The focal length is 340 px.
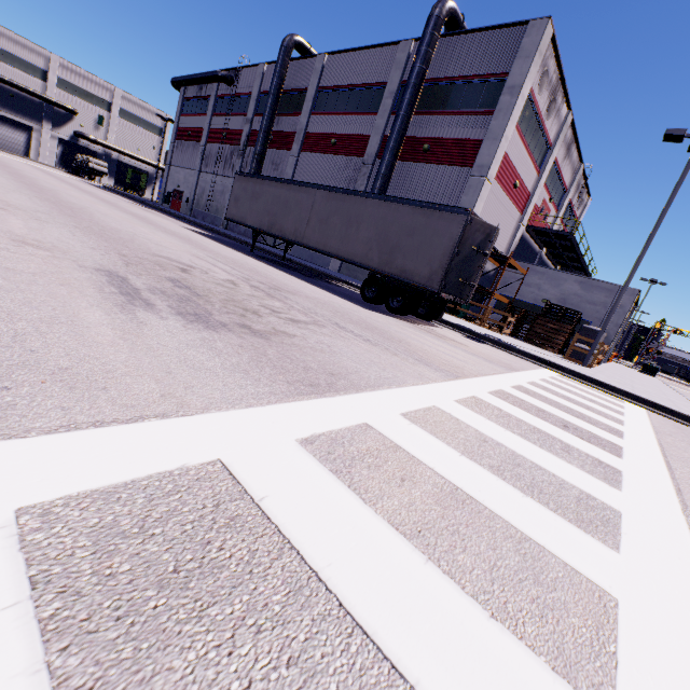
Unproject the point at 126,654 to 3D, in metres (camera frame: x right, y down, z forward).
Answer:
(-0.63, 0.89, 0.99)

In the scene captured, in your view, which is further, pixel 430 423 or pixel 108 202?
pixel 108 202

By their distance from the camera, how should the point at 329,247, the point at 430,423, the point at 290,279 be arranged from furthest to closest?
the point at 329,247
the point at 290,279
the point at 430,423

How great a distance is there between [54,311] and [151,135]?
250 feet

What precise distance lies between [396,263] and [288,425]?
434 inches

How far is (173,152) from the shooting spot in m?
42.2

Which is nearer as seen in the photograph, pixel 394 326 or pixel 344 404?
pixel 344 404

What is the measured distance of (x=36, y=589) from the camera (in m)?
1.07

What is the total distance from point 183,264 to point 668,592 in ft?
28.3

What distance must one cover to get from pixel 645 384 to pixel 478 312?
10.6 m

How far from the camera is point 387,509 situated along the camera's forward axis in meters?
1.99

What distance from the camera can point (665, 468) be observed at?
4.82 metres

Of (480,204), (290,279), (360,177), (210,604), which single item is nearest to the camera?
(210,604)

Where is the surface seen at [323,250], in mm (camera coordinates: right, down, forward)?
(-926, -4157, 15203)

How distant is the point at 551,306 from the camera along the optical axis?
846 inches

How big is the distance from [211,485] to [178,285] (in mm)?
4757

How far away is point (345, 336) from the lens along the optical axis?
20.1ft

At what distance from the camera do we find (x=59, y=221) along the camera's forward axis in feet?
25.5

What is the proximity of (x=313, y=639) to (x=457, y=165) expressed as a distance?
22.4 m

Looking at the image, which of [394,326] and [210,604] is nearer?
[210,604]

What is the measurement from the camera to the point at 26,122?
50.3 m

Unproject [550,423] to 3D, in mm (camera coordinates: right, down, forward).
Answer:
(3032, 1154, 5094)

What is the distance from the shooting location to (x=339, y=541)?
1647 millimetres
